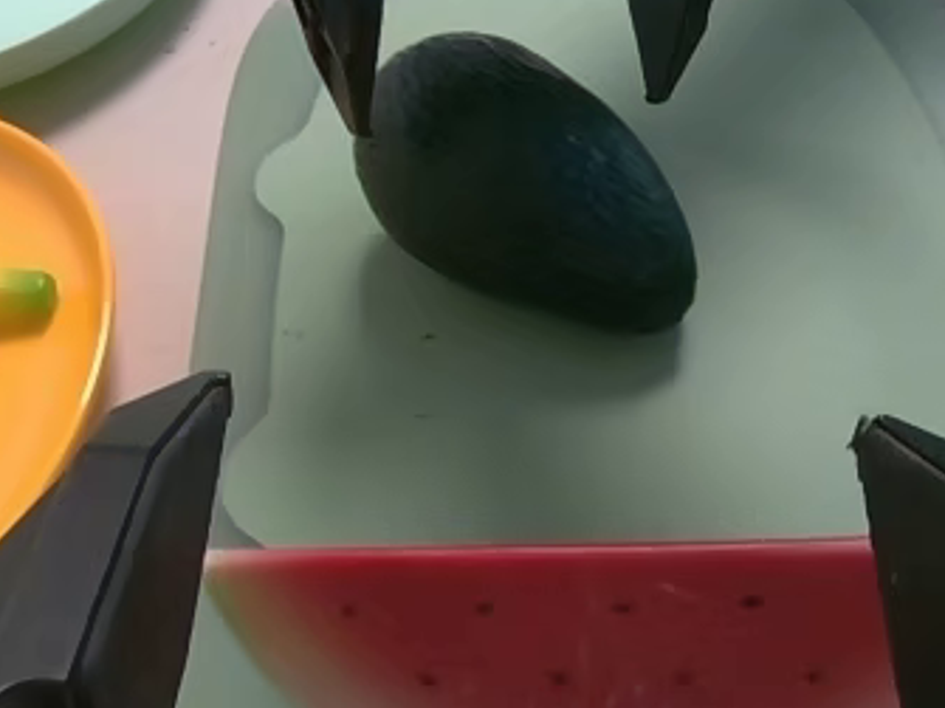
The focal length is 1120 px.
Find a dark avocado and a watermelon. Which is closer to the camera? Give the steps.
Dark avocado: at (500, 173), depth ≈ 25.5 cm
Watermelon: at (647, 681), depth ≈ 15.4 cm
Comparison: 15.4 < 25.5
Answer: watermelon
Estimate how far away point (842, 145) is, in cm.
30.2
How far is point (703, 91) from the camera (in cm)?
32.1
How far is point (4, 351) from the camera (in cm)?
29.4
